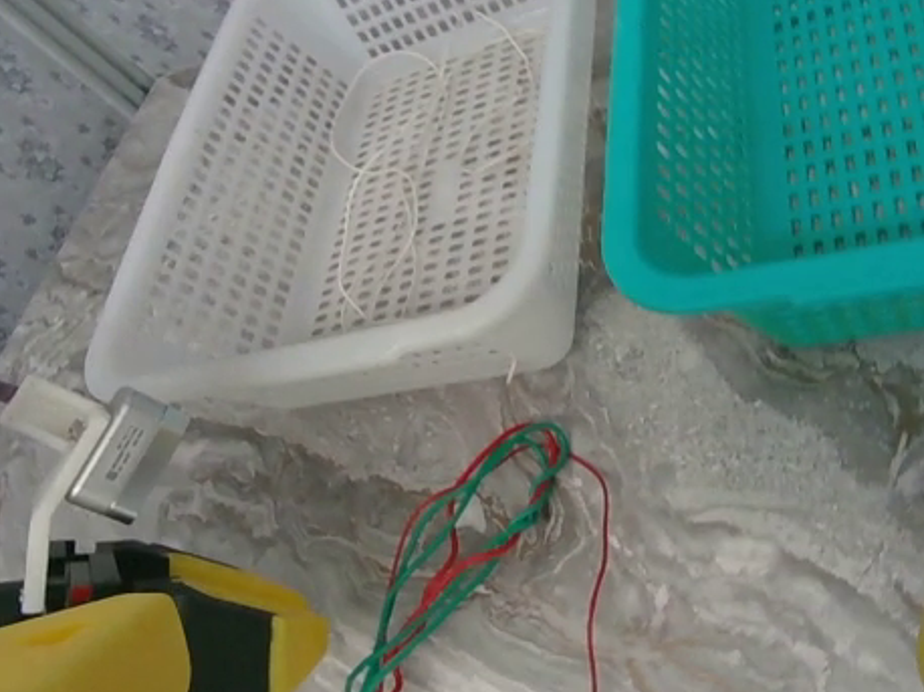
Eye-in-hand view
The sideways direction that takes the gripper away from the teal basket at (900, 69) is left.
The answer for where the teal basket at (900, 69) is vertically in the image relative to the white basket at (228, 307) is up.
Left/right direction to push the white basket at (228, 307) to the teal basket at (900, 69): right.
